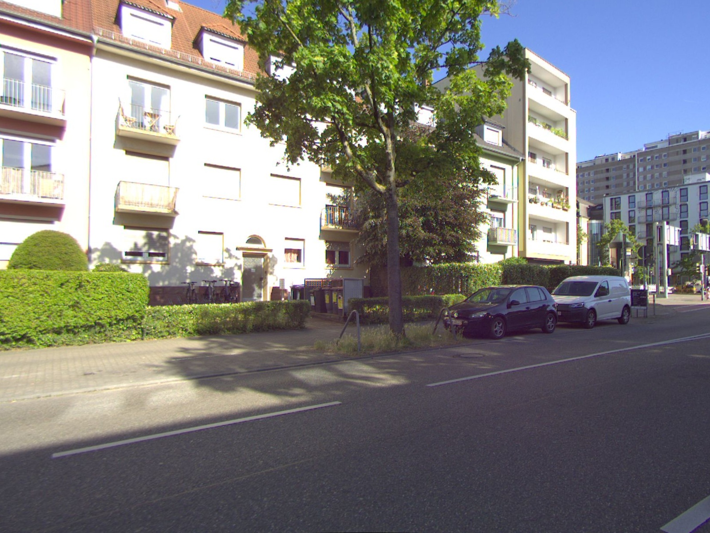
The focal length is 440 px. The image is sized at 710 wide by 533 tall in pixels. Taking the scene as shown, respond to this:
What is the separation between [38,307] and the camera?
10.0 m

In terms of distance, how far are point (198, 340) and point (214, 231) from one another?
10113 millimetres

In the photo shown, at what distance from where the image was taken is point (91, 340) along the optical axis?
35.7 ft

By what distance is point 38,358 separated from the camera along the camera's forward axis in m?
8.74

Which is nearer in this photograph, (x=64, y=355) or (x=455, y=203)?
(x=64, y=355)

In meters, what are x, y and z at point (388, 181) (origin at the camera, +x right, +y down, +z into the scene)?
(0.87, -2.06, 11.06)

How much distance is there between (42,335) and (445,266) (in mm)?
14820

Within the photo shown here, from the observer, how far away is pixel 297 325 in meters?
14.3

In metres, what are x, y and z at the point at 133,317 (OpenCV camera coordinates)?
(-5.80, 1.29, 11.65)

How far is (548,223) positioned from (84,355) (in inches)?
1399

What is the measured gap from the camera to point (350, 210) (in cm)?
2418

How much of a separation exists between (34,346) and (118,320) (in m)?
1.73

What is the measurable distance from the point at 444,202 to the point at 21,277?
53.0 feet

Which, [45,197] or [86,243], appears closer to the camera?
[45,197]

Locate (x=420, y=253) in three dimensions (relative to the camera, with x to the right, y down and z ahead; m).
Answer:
(3.65, -0.68, 23.94)

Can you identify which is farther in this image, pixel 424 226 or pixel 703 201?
pixel 703 201

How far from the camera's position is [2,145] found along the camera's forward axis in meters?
19.7

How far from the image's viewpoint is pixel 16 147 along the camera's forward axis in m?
19.8

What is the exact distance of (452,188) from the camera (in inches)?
862

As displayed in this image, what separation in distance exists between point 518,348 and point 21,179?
17.5m

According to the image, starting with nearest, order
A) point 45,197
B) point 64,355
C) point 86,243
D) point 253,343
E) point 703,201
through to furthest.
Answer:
point 64,355
point 253,343
point 45,197
point 86,243
point 703,201

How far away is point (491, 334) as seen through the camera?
1207cm

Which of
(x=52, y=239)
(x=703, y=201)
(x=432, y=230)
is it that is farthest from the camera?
(x=703, y=201)
